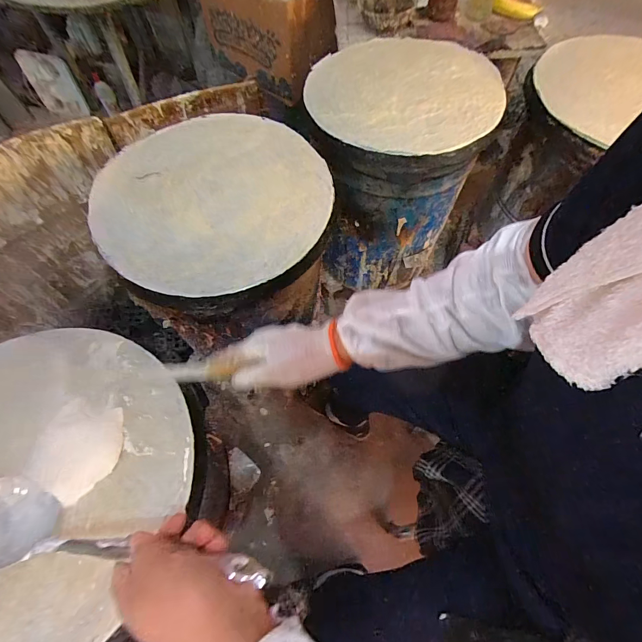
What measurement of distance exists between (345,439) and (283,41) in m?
1.223

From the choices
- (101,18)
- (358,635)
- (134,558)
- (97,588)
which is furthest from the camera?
(101,18)

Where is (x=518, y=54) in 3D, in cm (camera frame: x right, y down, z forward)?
(50.3, -68.0, 92.5)

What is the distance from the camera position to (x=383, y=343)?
1.302ft

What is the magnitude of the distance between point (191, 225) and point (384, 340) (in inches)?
14.44

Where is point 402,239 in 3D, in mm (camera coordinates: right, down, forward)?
(196, -196, 876)

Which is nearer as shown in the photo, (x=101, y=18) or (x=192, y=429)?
(x=192, y=429)

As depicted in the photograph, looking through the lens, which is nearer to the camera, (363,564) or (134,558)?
(134,558)

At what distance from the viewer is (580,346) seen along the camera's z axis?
0.216 m

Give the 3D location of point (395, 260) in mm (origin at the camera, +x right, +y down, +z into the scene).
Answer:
(194, -156, 944)

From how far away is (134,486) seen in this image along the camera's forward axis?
0.422 meters

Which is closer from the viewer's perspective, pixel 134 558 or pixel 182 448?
pixel 134 558

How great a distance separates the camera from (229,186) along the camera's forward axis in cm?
60.6

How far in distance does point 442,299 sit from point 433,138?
42.2 cm

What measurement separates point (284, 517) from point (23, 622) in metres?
0.708

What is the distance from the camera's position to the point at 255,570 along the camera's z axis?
260mm

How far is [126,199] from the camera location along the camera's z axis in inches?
23.33

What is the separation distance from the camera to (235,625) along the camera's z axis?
0.716 feet

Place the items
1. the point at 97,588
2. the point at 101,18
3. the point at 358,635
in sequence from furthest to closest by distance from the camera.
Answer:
the point at 101,18 → the point at 358,635 → the point at 97,588

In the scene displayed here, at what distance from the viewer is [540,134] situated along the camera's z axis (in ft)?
2.571

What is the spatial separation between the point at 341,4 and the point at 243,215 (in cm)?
81.3

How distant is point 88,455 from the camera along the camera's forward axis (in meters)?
0.428

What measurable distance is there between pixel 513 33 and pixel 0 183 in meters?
1.326
